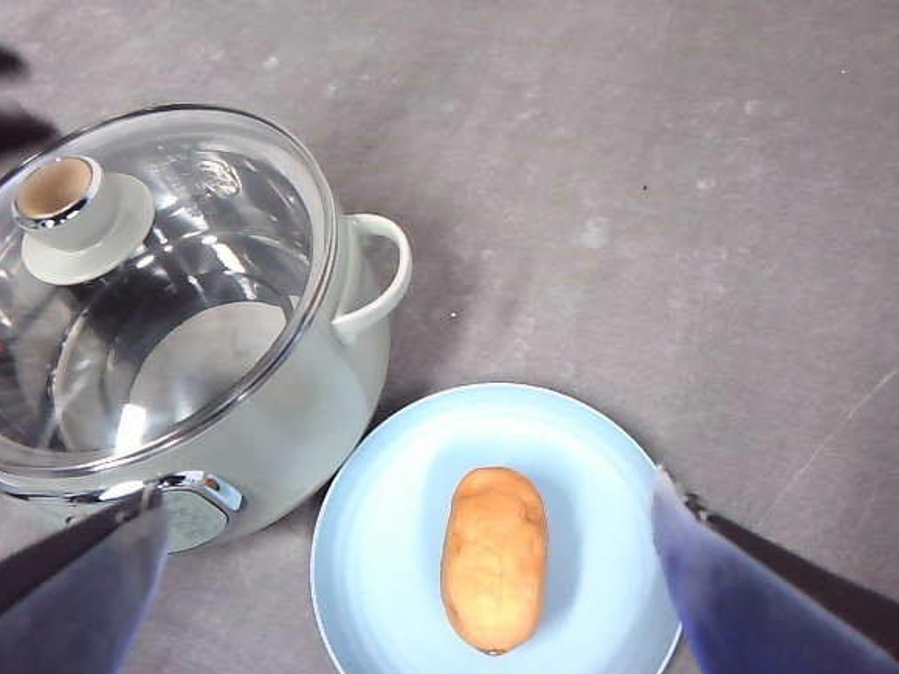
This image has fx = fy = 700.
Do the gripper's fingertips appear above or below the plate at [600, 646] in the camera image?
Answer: The gripper's fingertips appear above the plate at [600, 646] in the camera image.
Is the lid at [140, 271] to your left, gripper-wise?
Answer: Yep
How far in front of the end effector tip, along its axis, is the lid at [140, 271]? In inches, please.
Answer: I'd say 14.0 in.
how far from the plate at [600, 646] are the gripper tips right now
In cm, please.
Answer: 7.8 cm, roughly.
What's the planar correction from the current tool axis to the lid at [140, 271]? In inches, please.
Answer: You'd move 7.4 in left and 1.5 in down.
